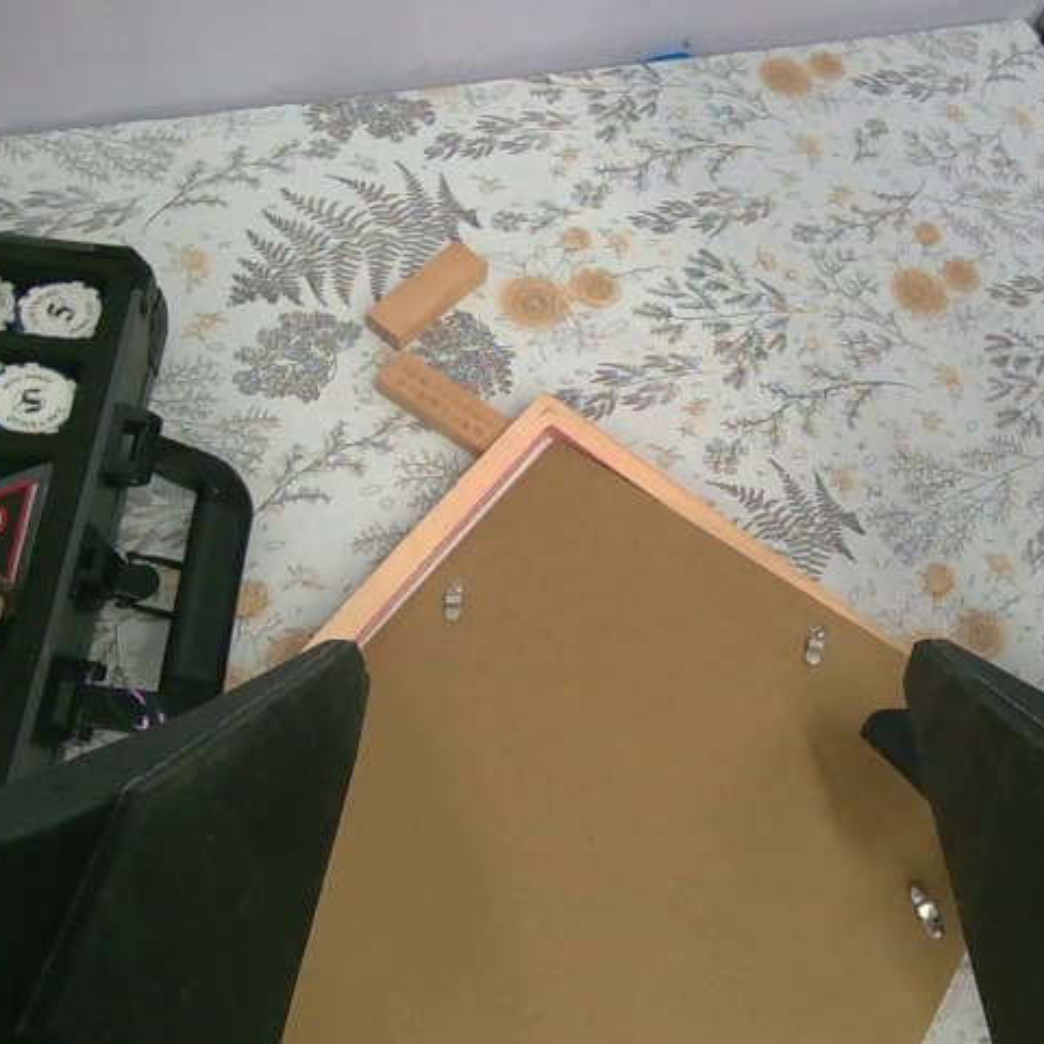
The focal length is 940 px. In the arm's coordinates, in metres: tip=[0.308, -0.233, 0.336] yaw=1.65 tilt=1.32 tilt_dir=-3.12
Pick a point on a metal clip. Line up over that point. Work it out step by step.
Metal clip: at (916, 892)
Going straight down, the gripper lands at: (496, 862)
Gap right in the picture ≈ 0.206 m
Gap up in the picture ≈ -0.010 m
Picture right, in the arm's axes = (cos(yaw), sin(yaw)) = (cos(1.65), sin(1.65)) = (-0.079, 0.997)
Picture up, in the arm's axes = (-sin(yaw), cos(yaw)) = (-0.997, -0.079)
Move = gap right × picture right + gap up × picture up = 0.206 × (-0.079, 0.997) + (-0.010) × (-0.997, -0.079) = (-0.006, 0.206) m
New position = tip + move = (0.308, -0.233) + (-0.006, 0.206) = (0.302, -0.027) m
Distance to move = √((-0.006)² + 0.206²) = 0.206 m
Lined up to begin with (within 0.02 m)? 0.206 ≥ 0.02, so no
